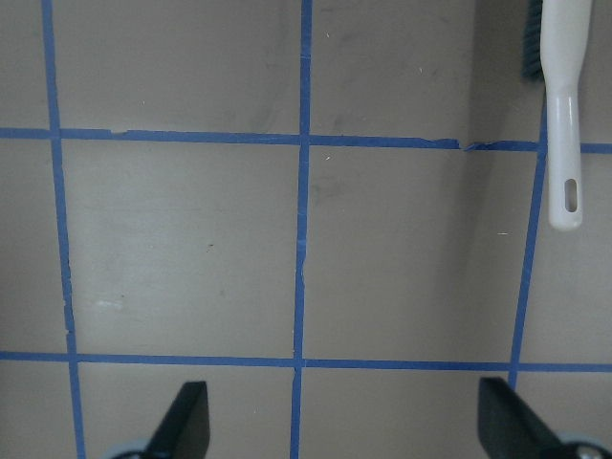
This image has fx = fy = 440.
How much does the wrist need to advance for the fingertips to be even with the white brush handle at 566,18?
22.5 cm.
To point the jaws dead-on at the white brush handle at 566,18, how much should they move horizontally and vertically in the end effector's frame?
Right by 20.3 cm / up by 21.4 cm.
